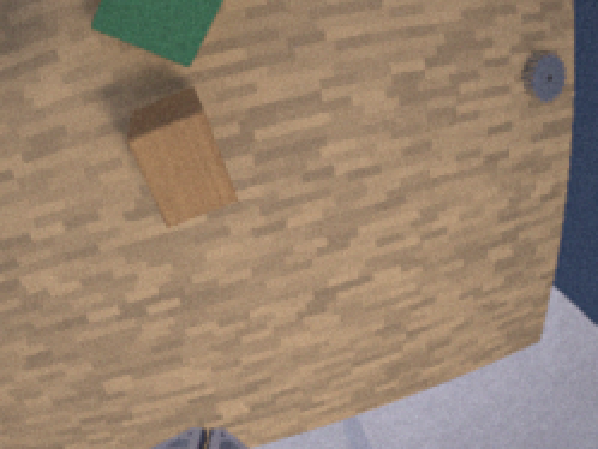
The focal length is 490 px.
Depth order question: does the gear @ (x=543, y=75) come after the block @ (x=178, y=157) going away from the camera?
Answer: yes
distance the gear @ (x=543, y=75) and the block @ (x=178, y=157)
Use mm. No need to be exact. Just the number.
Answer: 347
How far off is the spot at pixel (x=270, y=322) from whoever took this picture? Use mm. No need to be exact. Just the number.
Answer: 476
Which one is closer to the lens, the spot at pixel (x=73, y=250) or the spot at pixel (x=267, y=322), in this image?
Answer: spot at pixel (x=73, y=250)
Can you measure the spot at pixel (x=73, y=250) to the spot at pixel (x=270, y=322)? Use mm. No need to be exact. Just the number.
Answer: 202
